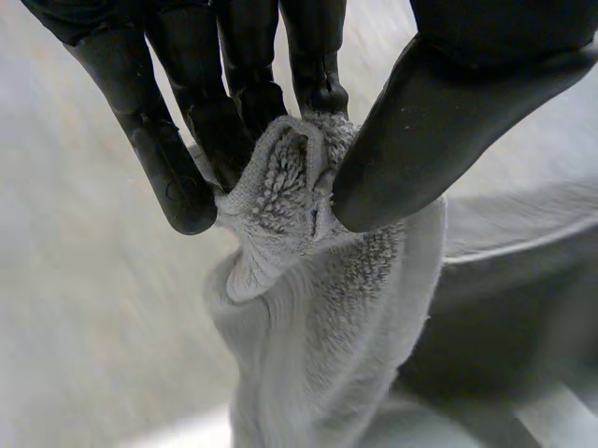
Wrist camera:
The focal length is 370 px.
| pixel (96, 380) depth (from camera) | 0.465 m |
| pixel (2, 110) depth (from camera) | 0.442 m |
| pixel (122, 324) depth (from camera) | 0.482 m |
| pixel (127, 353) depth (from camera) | 0.482 m |
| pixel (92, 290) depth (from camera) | 0.470 m |
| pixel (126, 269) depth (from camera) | 0.488 m |
